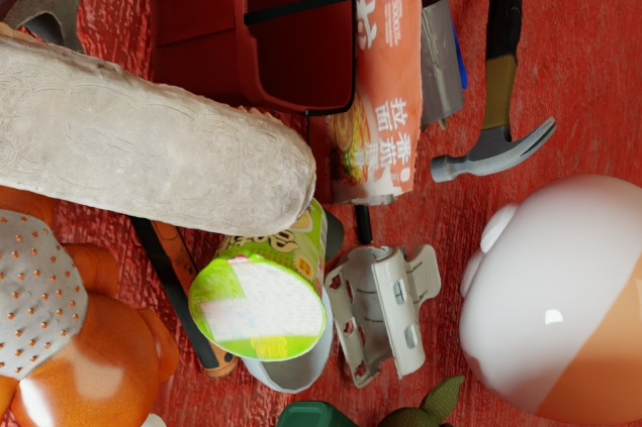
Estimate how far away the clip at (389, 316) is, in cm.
88.7
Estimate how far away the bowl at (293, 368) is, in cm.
77.2
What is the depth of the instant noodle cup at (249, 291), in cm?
68.3
